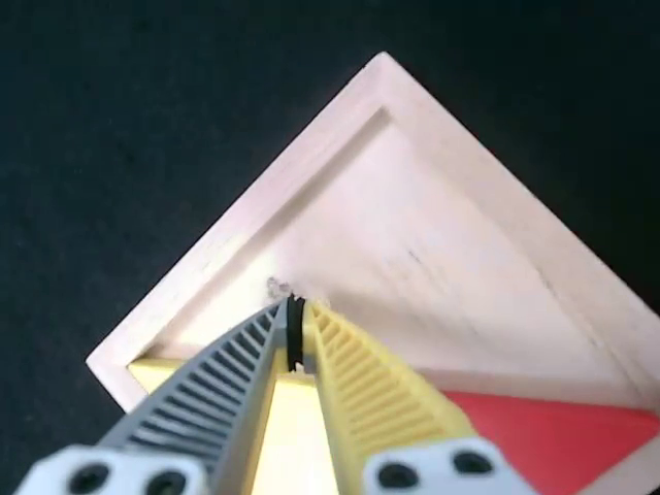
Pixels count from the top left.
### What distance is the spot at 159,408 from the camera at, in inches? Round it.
3 inches

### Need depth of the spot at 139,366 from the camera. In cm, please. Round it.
14 centimetres

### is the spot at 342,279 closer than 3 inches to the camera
no

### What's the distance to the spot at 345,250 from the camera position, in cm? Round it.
13 centimetres

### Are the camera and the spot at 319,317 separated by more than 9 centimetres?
yes

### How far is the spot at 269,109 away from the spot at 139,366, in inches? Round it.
3 inches

